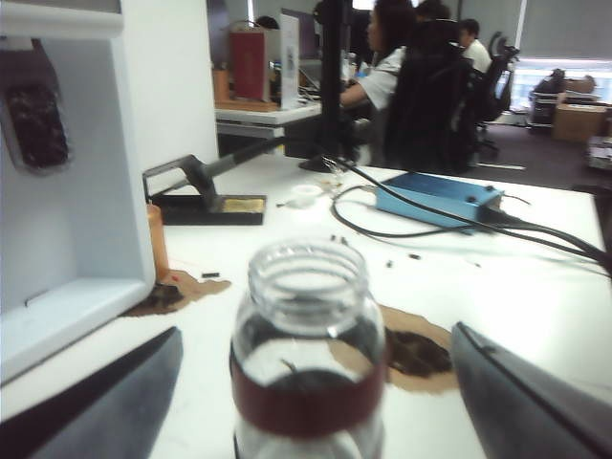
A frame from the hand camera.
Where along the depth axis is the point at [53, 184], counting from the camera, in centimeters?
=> 32.2 cm
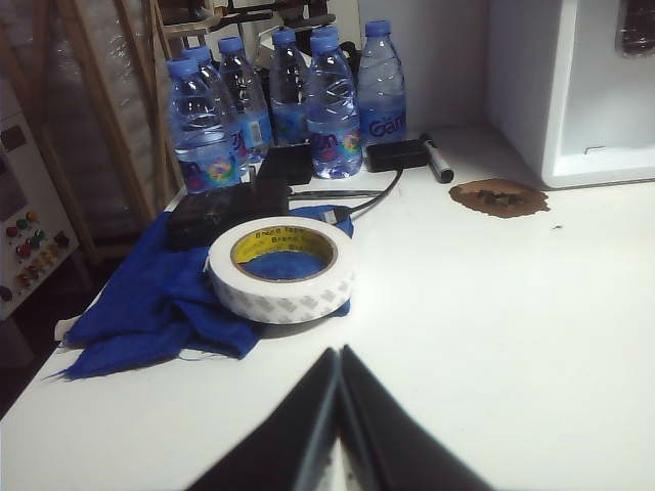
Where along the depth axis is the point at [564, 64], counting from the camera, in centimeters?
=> 42.6 cm
